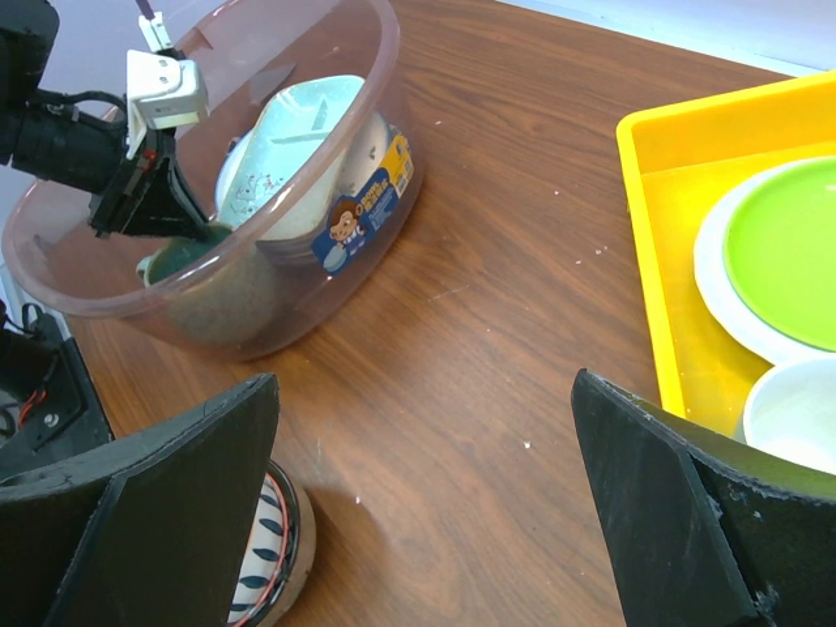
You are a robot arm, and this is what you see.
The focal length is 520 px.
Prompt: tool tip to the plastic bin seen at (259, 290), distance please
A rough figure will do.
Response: approximately 12 in

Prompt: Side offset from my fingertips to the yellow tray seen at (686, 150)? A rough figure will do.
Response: right: 9 in

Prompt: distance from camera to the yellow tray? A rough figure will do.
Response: approximately 17 in

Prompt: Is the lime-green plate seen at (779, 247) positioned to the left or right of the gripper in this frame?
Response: right

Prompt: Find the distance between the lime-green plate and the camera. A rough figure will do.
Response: approximately 14 in

